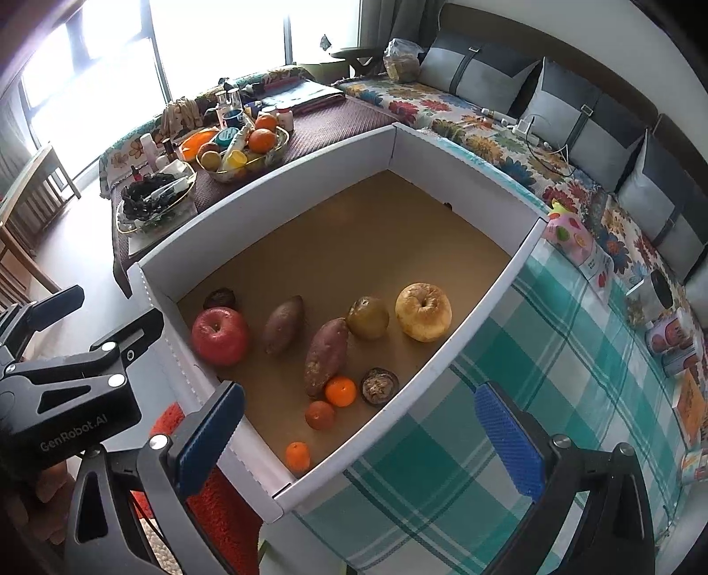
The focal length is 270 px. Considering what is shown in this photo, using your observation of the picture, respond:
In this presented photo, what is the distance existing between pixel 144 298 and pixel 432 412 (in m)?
0.34

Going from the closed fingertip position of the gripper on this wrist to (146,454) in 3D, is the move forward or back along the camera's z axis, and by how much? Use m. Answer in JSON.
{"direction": "back", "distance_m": 0.075}

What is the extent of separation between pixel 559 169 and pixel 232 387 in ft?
3.90

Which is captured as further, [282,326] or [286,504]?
[282,326]

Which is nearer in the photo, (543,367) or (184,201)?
(543,367)

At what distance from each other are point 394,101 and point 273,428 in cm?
114.7

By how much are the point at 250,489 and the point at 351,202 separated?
1.340 ft

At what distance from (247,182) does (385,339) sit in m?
0.49

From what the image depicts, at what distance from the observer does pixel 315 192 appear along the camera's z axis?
390mm

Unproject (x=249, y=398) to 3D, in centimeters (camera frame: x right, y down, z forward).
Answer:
(-12.2, 10.6, 27.6)

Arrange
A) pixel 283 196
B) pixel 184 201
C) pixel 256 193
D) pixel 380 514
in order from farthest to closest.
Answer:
pixel 184 201 > pixel 283 196 > pixel 256 193 > pixel 380 514

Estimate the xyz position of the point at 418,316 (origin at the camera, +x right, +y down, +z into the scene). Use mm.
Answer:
(64, 13, 282)

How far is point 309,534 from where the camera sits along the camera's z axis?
0.21 m

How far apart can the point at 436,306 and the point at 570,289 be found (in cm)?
31.2

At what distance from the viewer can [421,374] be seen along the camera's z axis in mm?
206

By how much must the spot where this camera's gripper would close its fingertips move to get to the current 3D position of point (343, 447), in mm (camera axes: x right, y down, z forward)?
(-12, 66, 47)

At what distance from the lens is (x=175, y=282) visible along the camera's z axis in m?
0.30

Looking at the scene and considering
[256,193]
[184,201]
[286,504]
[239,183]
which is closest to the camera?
[286,504]

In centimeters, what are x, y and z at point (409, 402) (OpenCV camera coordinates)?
(3.9, 7.4, 19.5)

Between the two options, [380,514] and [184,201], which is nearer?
[380,514]

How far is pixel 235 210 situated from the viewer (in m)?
0.30

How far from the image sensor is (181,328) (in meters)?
0.27

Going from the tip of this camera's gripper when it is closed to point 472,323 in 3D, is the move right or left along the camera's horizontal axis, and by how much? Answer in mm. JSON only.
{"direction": "right", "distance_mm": 102}

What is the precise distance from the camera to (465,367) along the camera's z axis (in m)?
0.31

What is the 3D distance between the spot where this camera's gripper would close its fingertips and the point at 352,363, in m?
0.17

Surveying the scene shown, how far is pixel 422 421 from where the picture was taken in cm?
28.1

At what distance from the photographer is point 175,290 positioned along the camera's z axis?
307 mm
